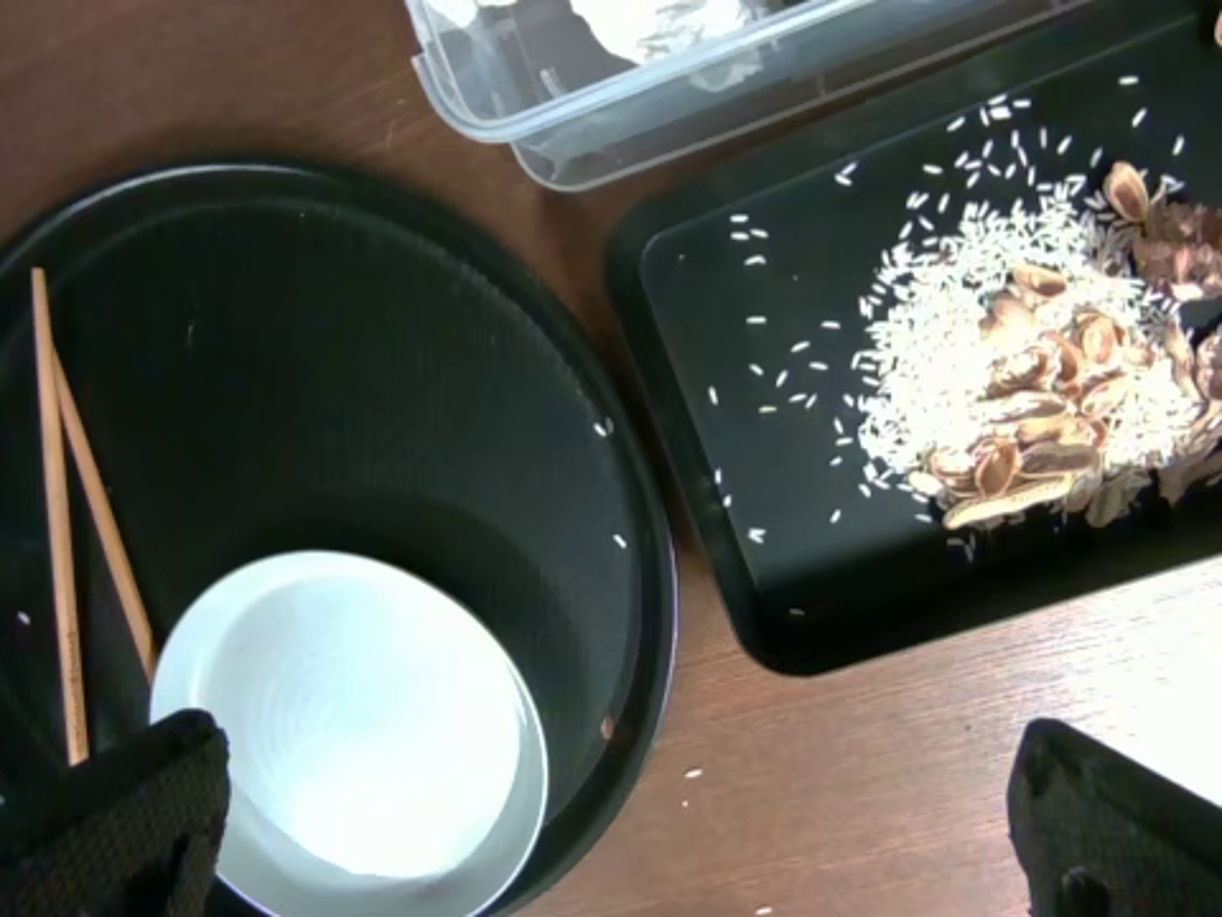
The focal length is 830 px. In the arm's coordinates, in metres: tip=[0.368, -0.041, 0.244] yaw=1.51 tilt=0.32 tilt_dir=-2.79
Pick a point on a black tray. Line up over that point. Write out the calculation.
Black tray: pixel (856, 587)
Going straight down, the gripper lands at: (697, 459)
Offset right in the picture ~ 0.066 m
Offset up in the picture ~ -0.051 m
Picture right, in the arm's axes = (cos(yaw), sin(yaw)) = (cos(1.51), sin(1.51)) = (0.061, 0.998)
Picture up, in the arm's axes = (-sin(yaw), cos(yaw)) = (-0.998, 0.061)
Move = offset right * picture right + offset up * picture up = 0.066 * (0.061, 0.998) + (-0.051) * (-0.998, 0.061) = (0.055, 0.063) m
New position = tip + move = (0.368, -0.041) + (0.055, 0.063) = (0.423, 0.022) m
Length of the move = sqrt(0.055**2 + 0.063**2) = 0.084 m
Lined up before moving (within 0.02 m)? 0.084 >= 0.02, so no
